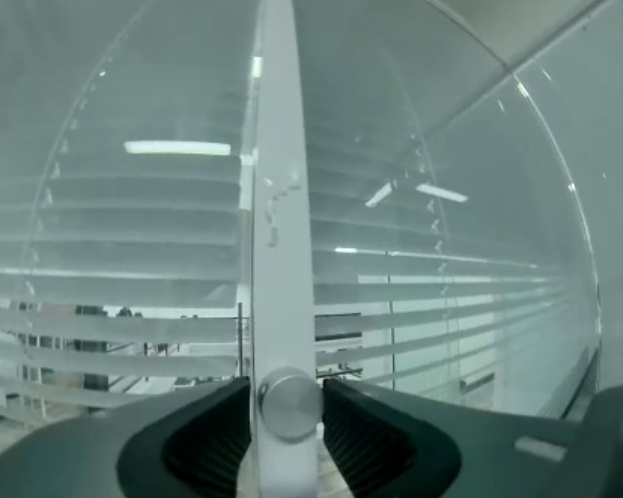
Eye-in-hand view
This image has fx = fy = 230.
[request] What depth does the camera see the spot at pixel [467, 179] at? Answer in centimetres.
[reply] 28.3 centimeters or so.
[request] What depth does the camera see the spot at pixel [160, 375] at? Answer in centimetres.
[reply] 10.5 centimeters or so.
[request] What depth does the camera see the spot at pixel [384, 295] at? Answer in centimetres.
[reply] 18.1 centimeters or so.
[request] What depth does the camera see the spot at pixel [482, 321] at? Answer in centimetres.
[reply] 22.5 centimeters or so.
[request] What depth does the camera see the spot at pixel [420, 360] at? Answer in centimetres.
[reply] 17.7 centimeters or so.
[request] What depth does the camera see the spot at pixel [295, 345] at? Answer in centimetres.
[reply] 11.7 centimeters or so.
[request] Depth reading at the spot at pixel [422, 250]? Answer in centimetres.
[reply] Close to 21.2 centimeters.
